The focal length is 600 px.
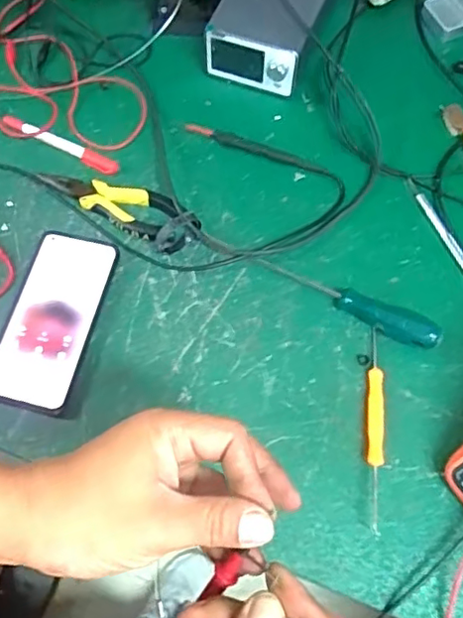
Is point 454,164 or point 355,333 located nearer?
point 355,333

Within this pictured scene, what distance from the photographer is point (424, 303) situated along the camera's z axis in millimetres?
549

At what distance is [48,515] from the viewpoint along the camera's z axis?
0.27m

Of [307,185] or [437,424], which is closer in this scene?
[437,424]

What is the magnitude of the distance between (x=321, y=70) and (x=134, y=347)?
0.36 meters

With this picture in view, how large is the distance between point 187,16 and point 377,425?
485 mm

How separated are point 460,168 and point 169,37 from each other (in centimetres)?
34.7

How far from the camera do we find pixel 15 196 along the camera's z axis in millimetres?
584

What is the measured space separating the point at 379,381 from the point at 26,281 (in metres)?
0.32

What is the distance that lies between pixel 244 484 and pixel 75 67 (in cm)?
53.5

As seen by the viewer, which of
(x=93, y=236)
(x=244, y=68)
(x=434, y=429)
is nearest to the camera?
(x=434, y=429)

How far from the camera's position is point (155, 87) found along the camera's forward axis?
64.4cm

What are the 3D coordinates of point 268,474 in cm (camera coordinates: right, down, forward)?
(1.9, 8.7, 32.3)

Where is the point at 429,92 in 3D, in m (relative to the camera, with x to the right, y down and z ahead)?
(0.217, -0.238, 0.663)

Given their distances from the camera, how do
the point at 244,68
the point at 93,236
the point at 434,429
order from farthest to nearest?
the point at 244,68 → the point at 93,236 → the point at 434,429

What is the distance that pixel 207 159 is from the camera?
2.004 ft

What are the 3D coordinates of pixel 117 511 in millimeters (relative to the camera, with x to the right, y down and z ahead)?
(-52, 92, 276)

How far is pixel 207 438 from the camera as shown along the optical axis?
11.77 inches

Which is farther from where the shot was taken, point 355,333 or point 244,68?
point 244,68

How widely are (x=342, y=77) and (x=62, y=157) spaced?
0.29 m

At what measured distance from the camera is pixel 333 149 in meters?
0.61

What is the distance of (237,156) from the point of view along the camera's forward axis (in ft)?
2.00

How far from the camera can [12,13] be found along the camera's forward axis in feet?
2.25
